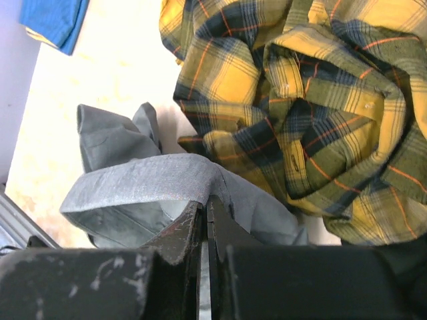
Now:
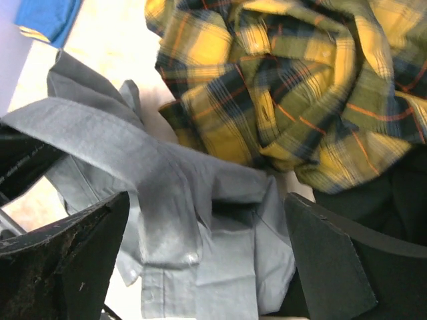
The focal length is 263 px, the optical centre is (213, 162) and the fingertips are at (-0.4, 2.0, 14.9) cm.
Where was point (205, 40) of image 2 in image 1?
[229, 74]
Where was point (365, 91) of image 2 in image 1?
[412, 154]
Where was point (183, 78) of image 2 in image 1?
[204, 113]
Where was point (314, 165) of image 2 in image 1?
[345, 219]
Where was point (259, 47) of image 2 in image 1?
[290, 88]
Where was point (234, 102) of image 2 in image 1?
[262, 153]
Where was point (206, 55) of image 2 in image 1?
[230, 91]
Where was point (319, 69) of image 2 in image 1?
[359, 123]
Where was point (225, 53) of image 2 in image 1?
[252, 90]
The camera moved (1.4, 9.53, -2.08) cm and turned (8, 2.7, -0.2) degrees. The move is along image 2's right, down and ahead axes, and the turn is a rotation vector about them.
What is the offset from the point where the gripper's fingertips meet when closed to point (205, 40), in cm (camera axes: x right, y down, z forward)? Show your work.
In image 1: (229, 74)
Lens distortion: small
Without the rotation = (229, 74) rotated by (-8, -2.7, 0.2) degrees = (216, 113)
Shift in y = 113 - 40 = 73 px
Pixels from centre = 113 - 162 = -49 px
Depth = (focal length × move down - pixels from centre × move ahead) / shift = (263 × 9.53 - (-49) × (-2.08)) / 73 = (2506.39 - 101.92) / 73 = 2404.47 / 73 = 32.9 cm
Right of the camera ≈ -1.0 cm
Down from the camera ≈ -15.5 cm
Offset = (right, down, depth) - fingertips = (-1.0, -15.5, 32.9) - (-0.4, 2.0, 14.9) = (-0.6, -17.5, 18.0) cm
Is that point where the fingertips would close? no
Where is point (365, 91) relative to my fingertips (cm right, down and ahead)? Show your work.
In image 1: (412, 154)
Lens distortion: small
Without the rotation = (412, 154) rotated by (-8, -2.7, 0.2) degrees = (394, 191)
Shift in y = 191 - 91 = 100 px
Pixels from centre = 191 - 162 = 29 px
Depth = (focal length × move down - pixels from centre × move ahead) / shift = (263 × 9.53 - 29 × (-2.08)) / 100 = (2506.39 - (-60.32)) / 100 = 2566.71 / 100 = 25.7 cm
Right of the camera ≈ 15.1 cm
Down from the camera ≈ -7.0 cm
Offset = (right, down, depth) - fingertips = (15.1, -7.0, 25.7) - (-0.4, 2.0, 14.9) = (15.5, -9.0, 10.8) cm
Is that point where the fingertips would close? no
